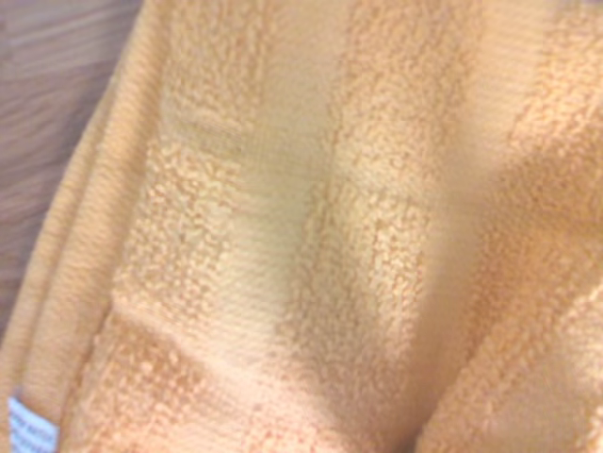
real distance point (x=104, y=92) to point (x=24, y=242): 5 cm
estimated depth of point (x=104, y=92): 15 cm
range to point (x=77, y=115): 15 cm
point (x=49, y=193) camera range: 15 cm
